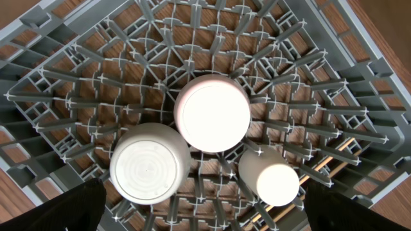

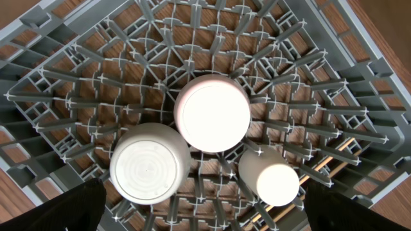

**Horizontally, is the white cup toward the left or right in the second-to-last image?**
right

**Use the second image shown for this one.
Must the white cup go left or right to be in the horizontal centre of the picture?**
left

